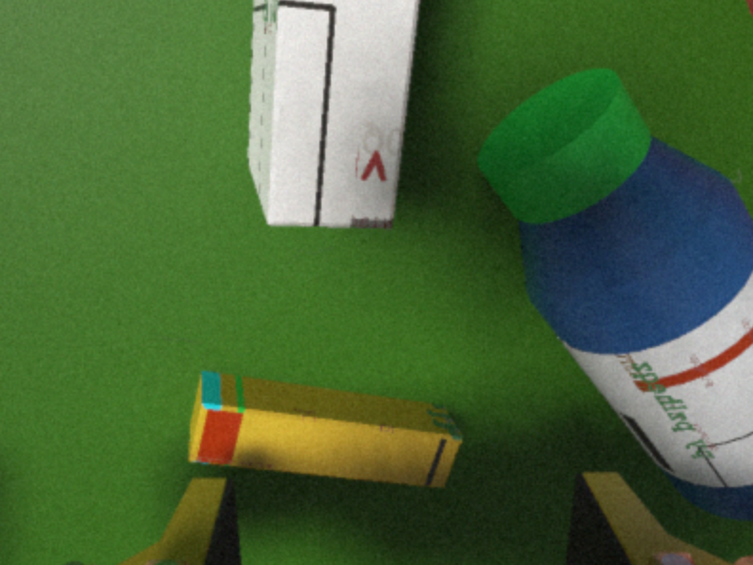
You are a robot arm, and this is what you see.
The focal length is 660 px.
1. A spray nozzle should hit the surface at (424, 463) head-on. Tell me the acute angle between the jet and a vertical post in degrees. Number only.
0
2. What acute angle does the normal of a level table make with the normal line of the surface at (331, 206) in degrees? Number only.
0
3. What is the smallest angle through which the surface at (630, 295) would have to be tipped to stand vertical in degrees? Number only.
54
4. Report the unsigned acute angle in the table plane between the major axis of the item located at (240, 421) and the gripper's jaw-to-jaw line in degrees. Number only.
16
